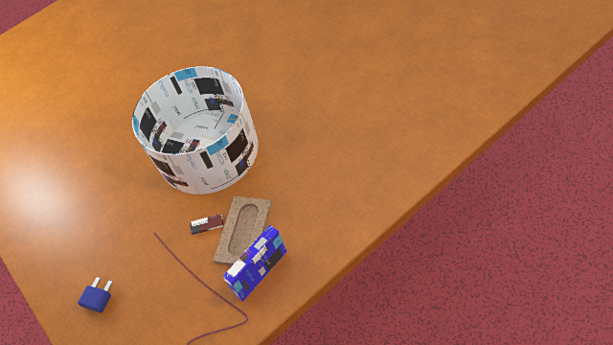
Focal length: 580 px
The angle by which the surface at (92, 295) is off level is 0°.
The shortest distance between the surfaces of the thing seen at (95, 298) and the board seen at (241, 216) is 154 mm.
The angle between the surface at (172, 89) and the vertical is 1°.
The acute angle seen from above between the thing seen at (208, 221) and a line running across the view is 13°.
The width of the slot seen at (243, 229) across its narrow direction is 31 mm.
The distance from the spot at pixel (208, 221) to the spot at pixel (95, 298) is 198 mm.
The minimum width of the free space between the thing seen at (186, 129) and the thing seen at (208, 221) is 48 mm.
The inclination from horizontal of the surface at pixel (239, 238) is 0°.
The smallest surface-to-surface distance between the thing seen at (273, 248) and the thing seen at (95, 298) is 188 mm.
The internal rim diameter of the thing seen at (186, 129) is 176 mm.
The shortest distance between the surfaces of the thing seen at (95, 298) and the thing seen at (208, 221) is 135 mm.
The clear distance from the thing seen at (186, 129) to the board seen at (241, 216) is 28 mm.
